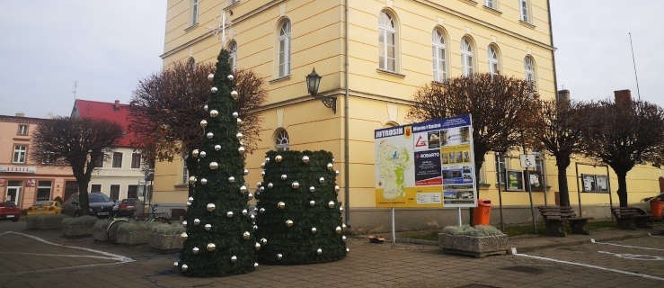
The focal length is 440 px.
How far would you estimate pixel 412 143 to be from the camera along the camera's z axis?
34.4ft

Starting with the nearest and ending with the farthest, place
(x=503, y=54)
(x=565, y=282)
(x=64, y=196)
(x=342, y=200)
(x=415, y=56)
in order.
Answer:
(x=565, y=282) → (x=342, y=200) → (x=415, y=56) → (x=503, y=54) → (x=64, y=196)

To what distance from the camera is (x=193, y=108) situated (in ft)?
40.1

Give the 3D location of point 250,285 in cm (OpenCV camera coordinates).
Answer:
(-120, 208, 653)

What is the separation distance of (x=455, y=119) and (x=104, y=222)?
34.5 ft

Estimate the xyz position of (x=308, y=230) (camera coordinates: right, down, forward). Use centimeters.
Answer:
(-45, 165, 846)

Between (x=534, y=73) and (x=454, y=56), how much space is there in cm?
613

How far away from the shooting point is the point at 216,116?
26.1 ft

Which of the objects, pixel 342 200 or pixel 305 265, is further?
pixel 342 200

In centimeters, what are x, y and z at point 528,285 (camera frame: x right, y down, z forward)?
(277, 199, 625)

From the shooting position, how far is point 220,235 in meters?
7.44

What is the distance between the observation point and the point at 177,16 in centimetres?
2264

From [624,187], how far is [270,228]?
15.0m

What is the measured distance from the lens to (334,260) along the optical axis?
28.6 feet

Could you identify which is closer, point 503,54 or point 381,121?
point 381,121

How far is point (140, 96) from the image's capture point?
12.7 metres

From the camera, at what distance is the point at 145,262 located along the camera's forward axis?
9281mm

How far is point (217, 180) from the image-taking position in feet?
25.1

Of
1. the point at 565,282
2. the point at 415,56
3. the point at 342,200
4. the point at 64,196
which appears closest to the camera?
the point at 565,282

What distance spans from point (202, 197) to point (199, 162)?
682mm

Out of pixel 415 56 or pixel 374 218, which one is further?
pixel 415 56

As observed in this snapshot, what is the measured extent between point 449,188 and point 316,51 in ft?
23.0

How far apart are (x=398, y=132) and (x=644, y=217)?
34.8 ft
